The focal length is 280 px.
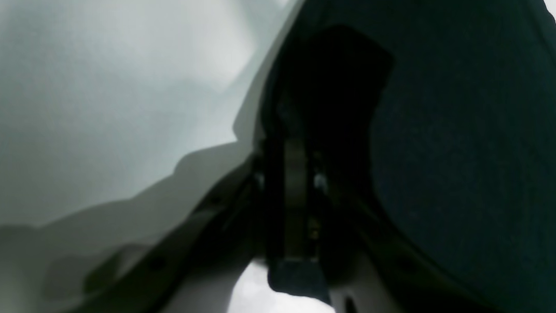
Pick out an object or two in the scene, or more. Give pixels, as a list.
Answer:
- black cloth (490, 152)

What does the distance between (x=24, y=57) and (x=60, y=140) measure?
0.087 feet

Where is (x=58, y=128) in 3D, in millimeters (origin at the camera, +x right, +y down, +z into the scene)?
(-69, -9, 90)

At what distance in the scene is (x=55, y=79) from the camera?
0.089 m

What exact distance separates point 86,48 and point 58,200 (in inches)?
1.96

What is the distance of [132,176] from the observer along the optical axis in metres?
0.098

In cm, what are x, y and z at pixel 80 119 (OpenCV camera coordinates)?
(-6.4, -1.2, 9.2)

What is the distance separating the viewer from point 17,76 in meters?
0.085

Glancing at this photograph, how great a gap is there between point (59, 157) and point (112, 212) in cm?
2.4

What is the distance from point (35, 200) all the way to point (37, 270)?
0.022 metres

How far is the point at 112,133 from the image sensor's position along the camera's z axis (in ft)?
0.314

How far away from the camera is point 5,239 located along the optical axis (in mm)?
84

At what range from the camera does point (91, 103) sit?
9.3cm

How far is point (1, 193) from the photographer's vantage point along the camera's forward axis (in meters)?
0.084

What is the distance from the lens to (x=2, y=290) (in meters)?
0.083
